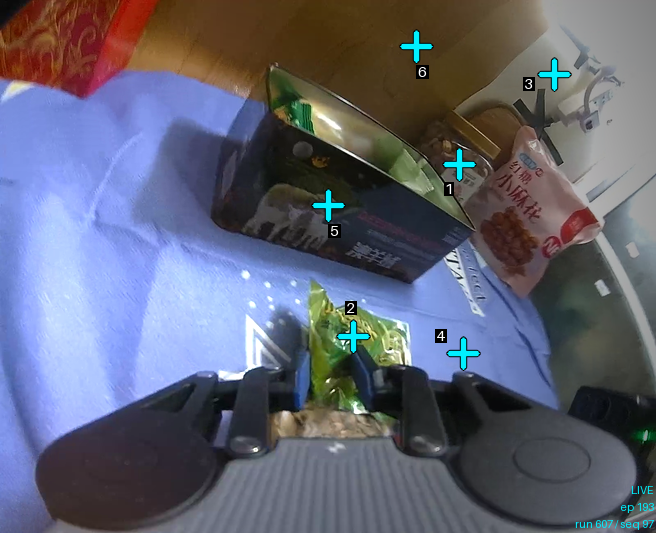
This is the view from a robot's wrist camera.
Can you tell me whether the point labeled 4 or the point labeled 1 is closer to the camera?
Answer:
The point labeled 4
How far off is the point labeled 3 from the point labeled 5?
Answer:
47.9 centimeters
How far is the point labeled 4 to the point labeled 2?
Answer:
18.2 centimeters
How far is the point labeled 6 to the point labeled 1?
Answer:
16.5 centimeters
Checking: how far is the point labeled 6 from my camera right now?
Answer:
28.7 centimeters
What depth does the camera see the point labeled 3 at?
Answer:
31.1 centimeters
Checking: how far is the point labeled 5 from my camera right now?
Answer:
18.8 centimeters
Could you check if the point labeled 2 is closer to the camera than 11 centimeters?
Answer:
No
